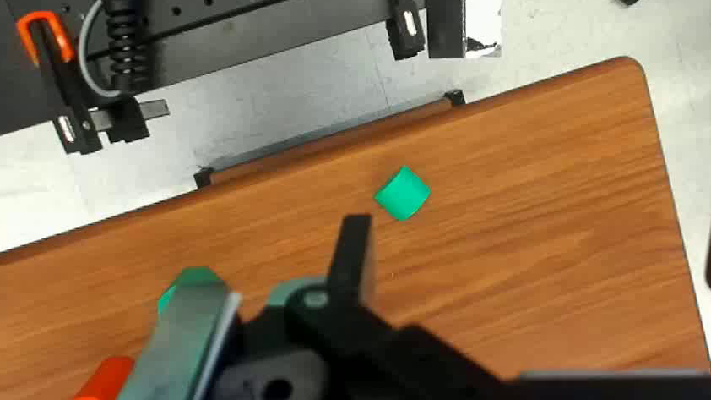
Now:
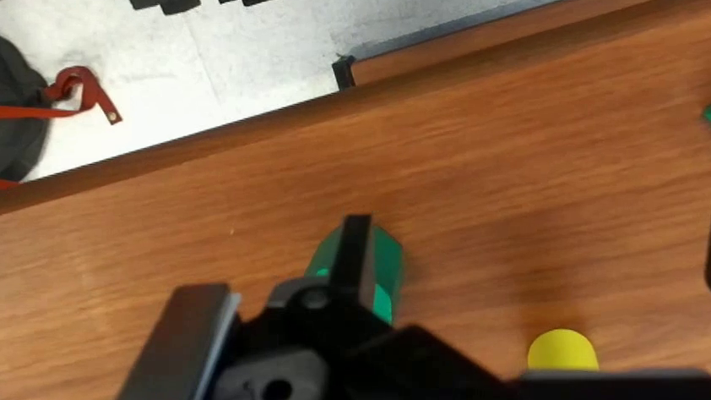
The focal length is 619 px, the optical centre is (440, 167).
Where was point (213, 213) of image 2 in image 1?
[112, 268]
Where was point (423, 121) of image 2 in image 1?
[235, 208]
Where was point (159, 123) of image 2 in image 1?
[30, 233]
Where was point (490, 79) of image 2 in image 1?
[269, 185]
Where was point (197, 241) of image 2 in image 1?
[101, 286]
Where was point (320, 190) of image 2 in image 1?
[177, 250]
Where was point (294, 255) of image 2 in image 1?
[162, 290]
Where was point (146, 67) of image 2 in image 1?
[20, 183]
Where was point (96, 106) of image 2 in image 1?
out of view
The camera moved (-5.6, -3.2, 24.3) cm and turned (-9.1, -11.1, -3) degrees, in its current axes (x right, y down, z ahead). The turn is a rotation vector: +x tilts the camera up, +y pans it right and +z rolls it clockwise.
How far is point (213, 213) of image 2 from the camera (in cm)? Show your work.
Match in image 1: (112, 268)
Lens distortion: small
With the camera's turn undone = (112, 268) rotated by (9.1, 11.1, 3) degrees = (254, 152)
Disparity in y = 152 - 213 = -61 px
Pixels from centre = 152 - 167 = -15 px
Depth = (focal length × move down - pixels from centre × move ahead) / disparity = (619 × (-3.2) - (-15) × 24.3) / (-61) = (-1980.8 - (-364.5)) / (-61) = -1616.3 / (-61) = 26.5 cm
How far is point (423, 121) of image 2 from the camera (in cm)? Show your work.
Match in image 1: (235, 208)
Lens distortion: small
With the camera's turn undone = (235, 208) rotated by (9.1, 11.1, 3) degrees = (362, 102)
Disparity in x = 362 - 423 = -61 px
Pixels from centre = 362 - 440 = -78 px
Depth = (focal length × move right - pixels from centre × move ahead) / disparity = (619 × (-5.6) - (-78) × 24.3) / (-61) = (-3466.4 - (-1895.4)) / (-61) = -1571 / (-61) = 25.8 cm
